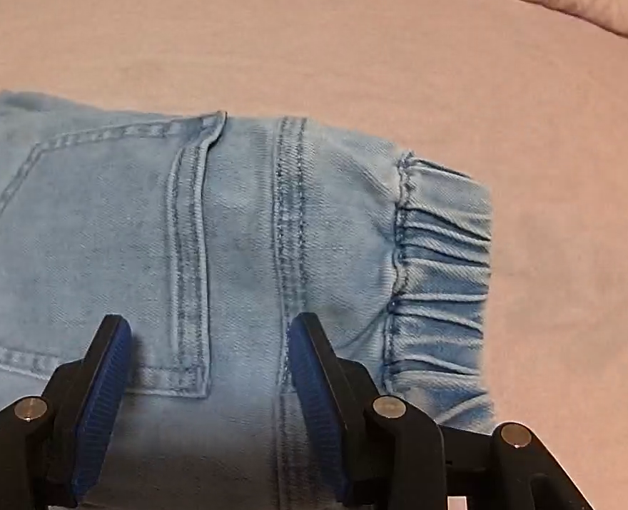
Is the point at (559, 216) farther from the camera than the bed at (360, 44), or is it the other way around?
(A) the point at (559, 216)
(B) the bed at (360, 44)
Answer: (B) the bed at (360, 44)
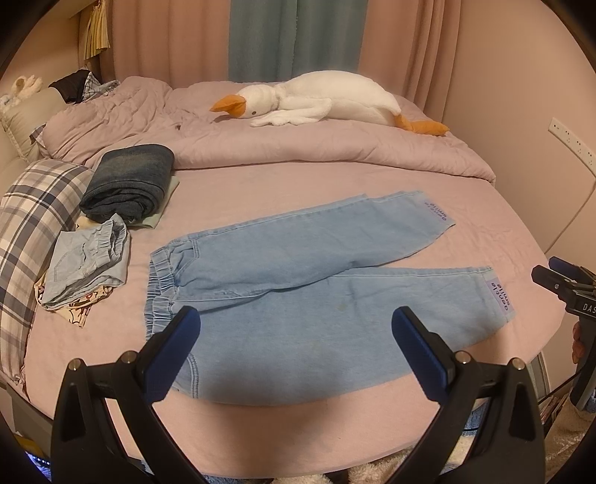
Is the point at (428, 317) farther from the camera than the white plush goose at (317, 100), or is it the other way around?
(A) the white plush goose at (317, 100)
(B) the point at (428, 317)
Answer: (A) the white plush goose at (317, 100)
